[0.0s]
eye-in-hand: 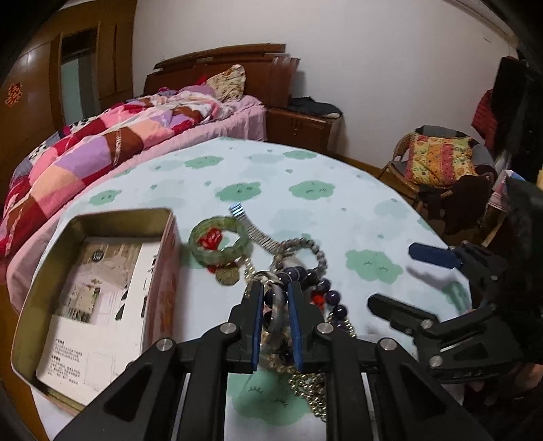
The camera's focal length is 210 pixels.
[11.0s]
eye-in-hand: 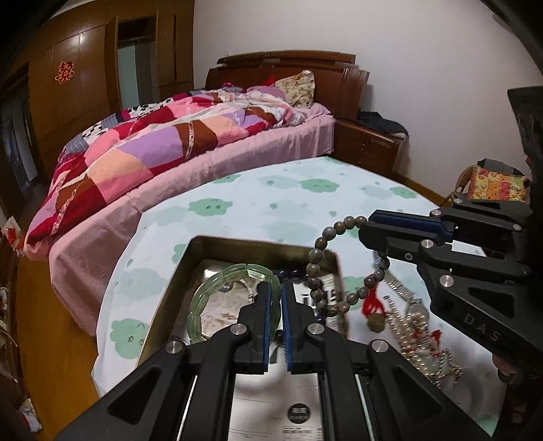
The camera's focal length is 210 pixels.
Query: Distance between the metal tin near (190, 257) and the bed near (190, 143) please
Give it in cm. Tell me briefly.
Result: Close to 73.1 cm.
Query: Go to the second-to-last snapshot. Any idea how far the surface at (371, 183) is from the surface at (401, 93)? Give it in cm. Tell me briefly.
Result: Approximately 159.4 cm.
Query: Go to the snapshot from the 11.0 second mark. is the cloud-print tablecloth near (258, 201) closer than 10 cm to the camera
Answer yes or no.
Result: no
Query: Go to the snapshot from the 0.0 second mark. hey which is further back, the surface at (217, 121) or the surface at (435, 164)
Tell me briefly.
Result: That's the surface at (217, 121).
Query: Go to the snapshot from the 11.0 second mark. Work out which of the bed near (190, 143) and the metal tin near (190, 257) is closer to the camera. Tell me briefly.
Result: It's the metal tin.
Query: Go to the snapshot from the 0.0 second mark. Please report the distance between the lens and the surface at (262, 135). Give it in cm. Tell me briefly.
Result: 149.1 cm, roughly.
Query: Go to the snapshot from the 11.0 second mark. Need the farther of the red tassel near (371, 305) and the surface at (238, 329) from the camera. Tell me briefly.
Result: The red tassel near (371, 305) is the more distant one.
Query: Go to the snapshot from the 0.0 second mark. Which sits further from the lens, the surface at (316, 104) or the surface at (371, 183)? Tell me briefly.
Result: The surface at (316, 104) is the more distant one.
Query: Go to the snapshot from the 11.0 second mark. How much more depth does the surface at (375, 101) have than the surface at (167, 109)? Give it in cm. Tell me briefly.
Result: 49.3 cm farther.
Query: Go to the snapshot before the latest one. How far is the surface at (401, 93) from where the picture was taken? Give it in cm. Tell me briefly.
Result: I'd estimate 116.0 cm.
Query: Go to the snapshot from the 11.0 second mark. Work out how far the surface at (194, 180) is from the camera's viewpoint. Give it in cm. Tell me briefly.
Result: Around 75.3 cm.
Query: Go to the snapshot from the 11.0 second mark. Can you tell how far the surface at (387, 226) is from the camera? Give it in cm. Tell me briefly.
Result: Its depth is about 11.0 cm.
